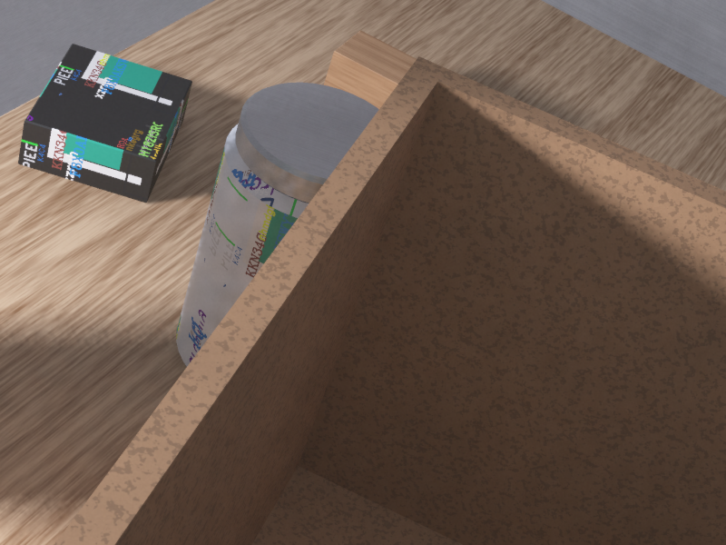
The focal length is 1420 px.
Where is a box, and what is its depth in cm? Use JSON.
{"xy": [105, 123], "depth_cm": 77.5}
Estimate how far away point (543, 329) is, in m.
0.57
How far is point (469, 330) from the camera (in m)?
0.58
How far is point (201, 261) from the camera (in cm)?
65.6
